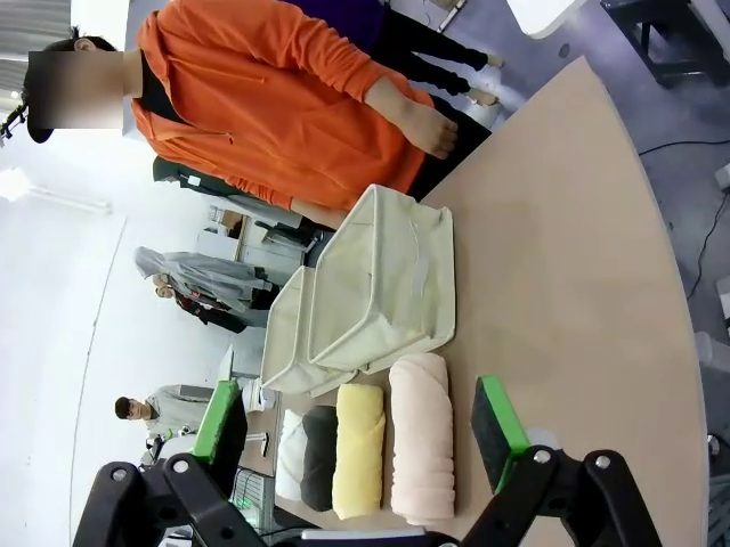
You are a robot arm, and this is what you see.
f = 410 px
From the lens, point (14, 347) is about 11.6 feet away.
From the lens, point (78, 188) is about 14.8 feet away.
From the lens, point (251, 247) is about 14.1 feet away.
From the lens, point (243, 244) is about 14.0 feet away.
